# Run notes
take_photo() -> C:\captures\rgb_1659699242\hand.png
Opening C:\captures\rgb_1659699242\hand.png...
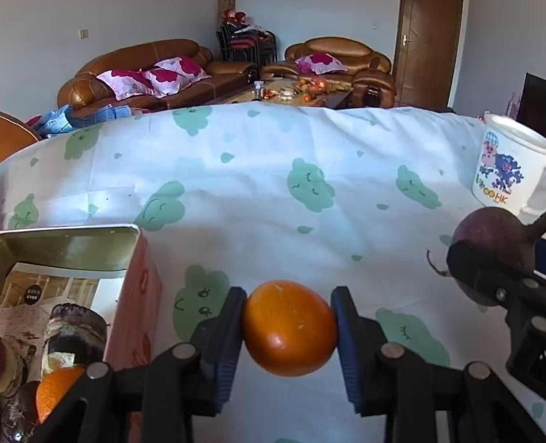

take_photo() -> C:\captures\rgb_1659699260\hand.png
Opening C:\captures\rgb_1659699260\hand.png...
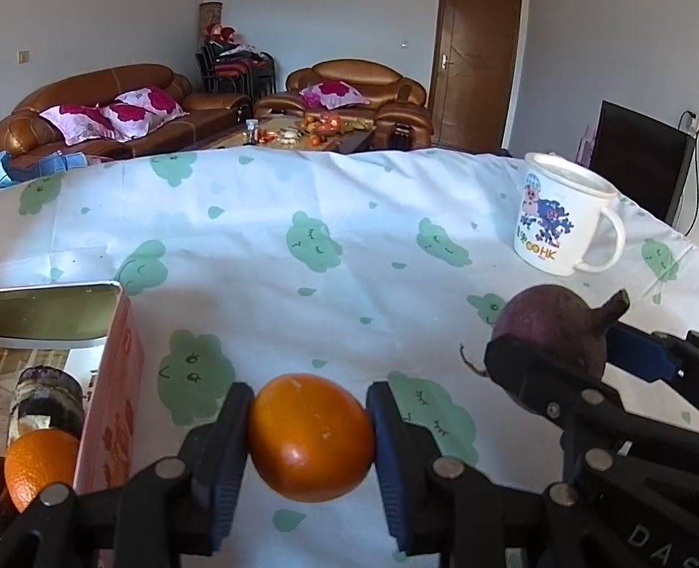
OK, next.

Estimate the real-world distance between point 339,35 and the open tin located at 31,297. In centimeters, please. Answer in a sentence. From point 339,35 to the open tin located at 31,297 it is 426.9cm.
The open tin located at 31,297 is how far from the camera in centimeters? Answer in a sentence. The depth of the open tin located at 31,297 is 17.7cm.
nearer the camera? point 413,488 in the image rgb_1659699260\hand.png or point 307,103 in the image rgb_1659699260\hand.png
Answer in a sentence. Comparing how far point 413,488 in the image rgb_1659699260\hand.png and point 307,103 in the image rgb_1659699260\hand.png are from the camera, the nearer is point 413,488 in the image rgb_1659699260\hand.png.
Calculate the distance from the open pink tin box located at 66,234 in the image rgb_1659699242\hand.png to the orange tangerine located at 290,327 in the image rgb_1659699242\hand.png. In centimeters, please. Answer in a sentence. The segment joining the open pink tin box located at 66,234 in the image rgb_1659699242\hand.png and the orange tangerine located at 290,327 in the image rgb_1659699242\hand.png has a length of 17.1cm.
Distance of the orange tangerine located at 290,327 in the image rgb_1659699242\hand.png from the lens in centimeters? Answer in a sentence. The orange tangerine located at 290,327 in the image rgb_1659699242\hand.png lies at roughly 9.3cm from the camera.
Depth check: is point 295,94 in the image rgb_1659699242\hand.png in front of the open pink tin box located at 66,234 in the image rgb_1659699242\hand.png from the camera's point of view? nope
